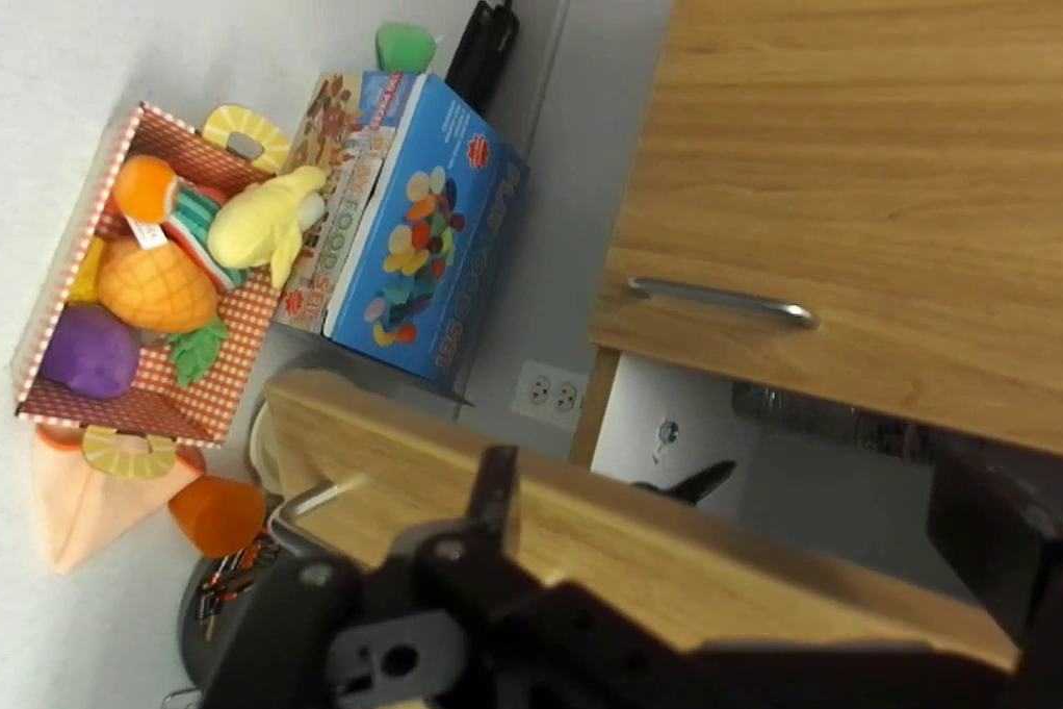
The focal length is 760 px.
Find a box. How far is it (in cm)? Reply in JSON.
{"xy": [424, 251], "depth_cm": 78.4}
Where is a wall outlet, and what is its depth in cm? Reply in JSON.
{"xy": [549, 391], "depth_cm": 91.1}
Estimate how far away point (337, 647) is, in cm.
9.9
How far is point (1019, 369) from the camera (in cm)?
34.4
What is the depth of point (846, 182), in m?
0.397
